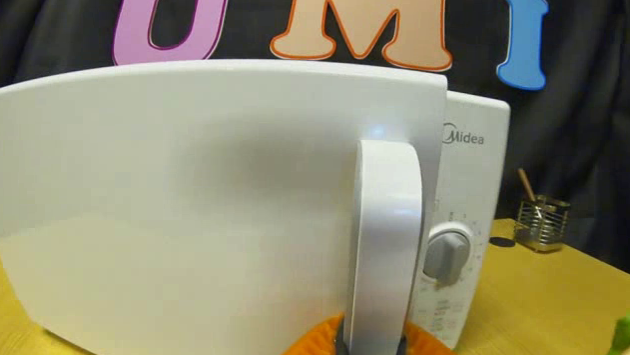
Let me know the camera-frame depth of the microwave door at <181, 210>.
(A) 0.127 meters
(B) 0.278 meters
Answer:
(A) 0.127 meters
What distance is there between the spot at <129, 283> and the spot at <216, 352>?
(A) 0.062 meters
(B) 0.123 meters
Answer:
(A) 0.062 meters
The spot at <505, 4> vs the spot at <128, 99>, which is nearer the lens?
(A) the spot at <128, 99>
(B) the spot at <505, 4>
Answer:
(A) the spot at <128, 99>
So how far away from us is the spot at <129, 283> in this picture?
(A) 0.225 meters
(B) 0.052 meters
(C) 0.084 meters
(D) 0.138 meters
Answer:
(D) 0.138 meters
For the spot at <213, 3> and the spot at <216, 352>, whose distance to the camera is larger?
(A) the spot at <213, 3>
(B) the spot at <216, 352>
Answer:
(A) the spot at <213, 3>
